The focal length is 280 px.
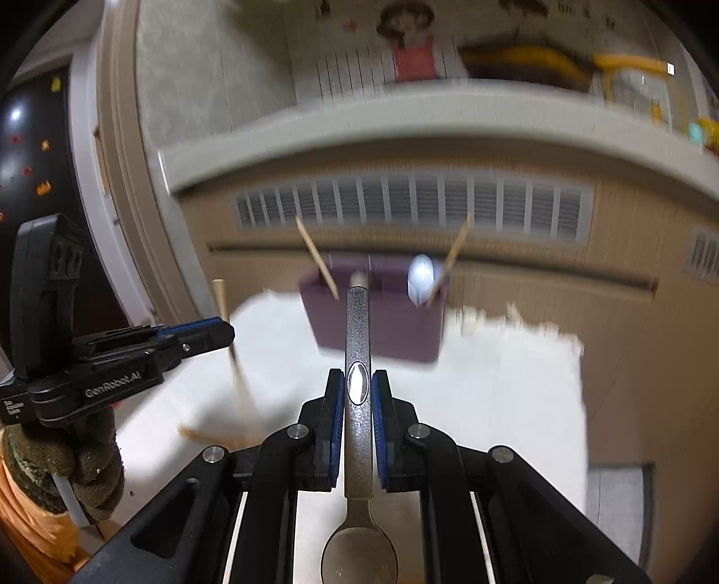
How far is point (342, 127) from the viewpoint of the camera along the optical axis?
29.8 centimetres

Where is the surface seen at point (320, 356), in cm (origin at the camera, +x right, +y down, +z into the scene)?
(-5.5, 7.3, 38.9)

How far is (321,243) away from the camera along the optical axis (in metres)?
0.445

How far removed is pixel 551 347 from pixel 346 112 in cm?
41.4

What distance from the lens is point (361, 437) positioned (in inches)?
3.91

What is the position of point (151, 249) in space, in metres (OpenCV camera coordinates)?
(-0.470, -0.126, 0.492)

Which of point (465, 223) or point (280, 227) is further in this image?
point (280, 227)

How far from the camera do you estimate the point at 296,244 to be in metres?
0.472

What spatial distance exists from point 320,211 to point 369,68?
0.689 metres

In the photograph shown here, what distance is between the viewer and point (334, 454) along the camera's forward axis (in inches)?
2.84

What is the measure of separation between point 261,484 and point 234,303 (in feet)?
2.208

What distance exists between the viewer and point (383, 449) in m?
0.073

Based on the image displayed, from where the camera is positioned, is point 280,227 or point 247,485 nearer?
point 247,485

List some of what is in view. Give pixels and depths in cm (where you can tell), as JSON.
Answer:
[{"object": "chopstick", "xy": [221, 301]}, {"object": "metal spoon", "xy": [358, 360], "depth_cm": 11.6}, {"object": "white cloth", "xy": [494, 404], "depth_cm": 27.7}]

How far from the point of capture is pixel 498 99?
0.207 m

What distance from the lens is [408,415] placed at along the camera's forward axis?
8.8 cm

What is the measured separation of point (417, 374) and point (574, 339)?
25.3cm

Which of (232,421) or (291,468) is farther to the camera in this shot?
(232,421)
